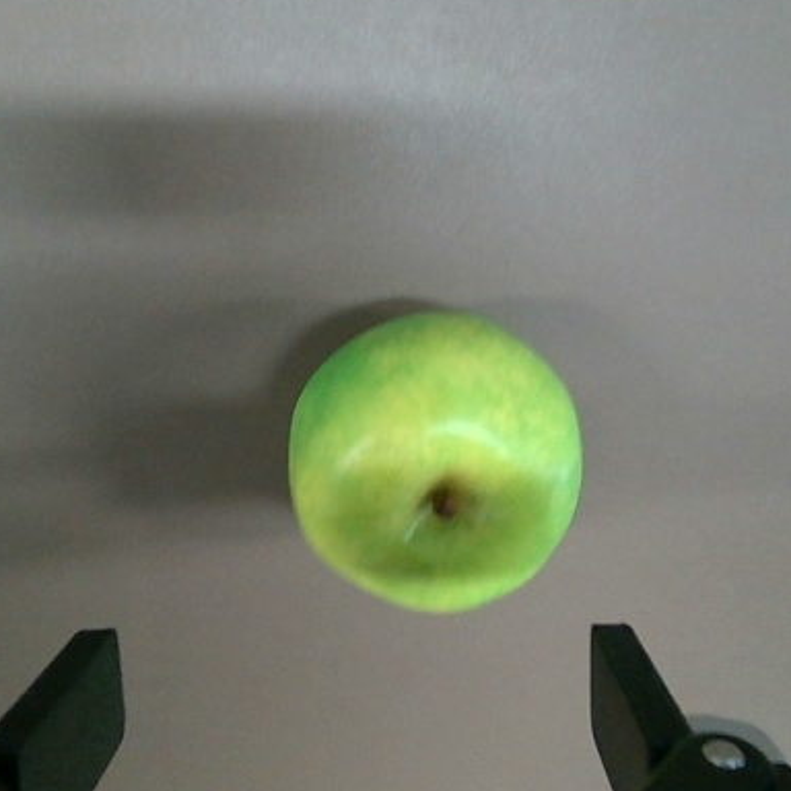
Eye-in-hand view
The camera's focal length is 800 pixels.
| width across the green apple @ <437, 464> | 7.8 centimeters |
